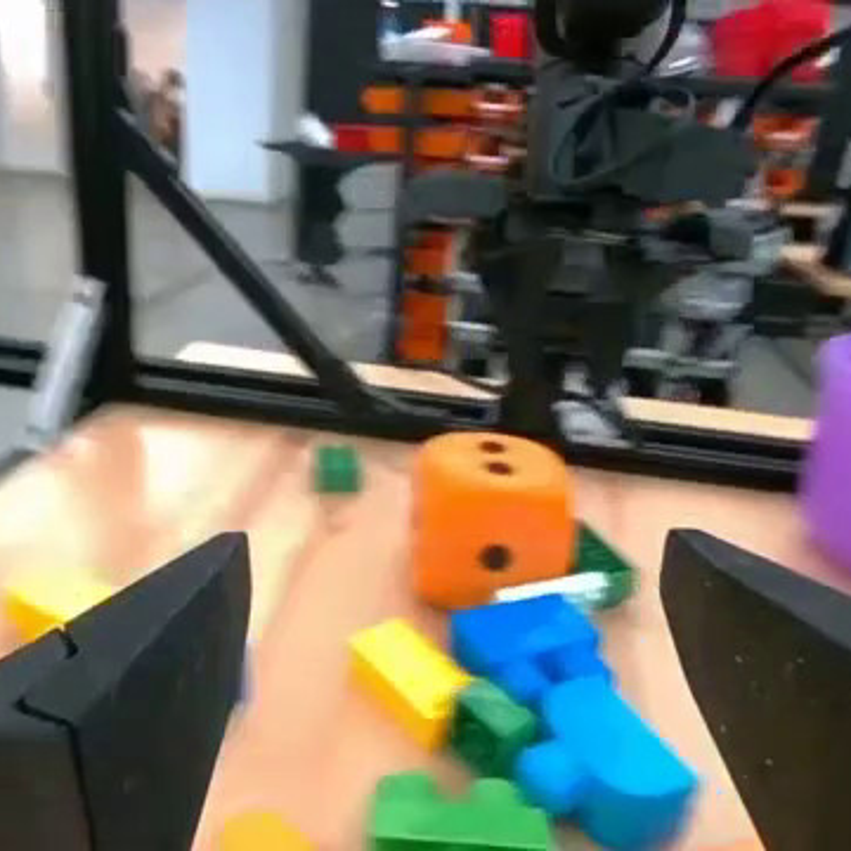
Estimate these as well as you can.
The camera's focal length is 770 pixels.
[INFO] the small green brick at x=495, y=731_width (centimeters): 3.0
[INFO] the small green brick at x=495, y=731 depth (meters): 0.306
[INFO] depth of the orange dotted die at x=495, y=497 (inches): 15.6
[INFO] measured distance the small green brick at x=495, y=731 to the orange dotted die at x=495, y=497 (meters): 0.125
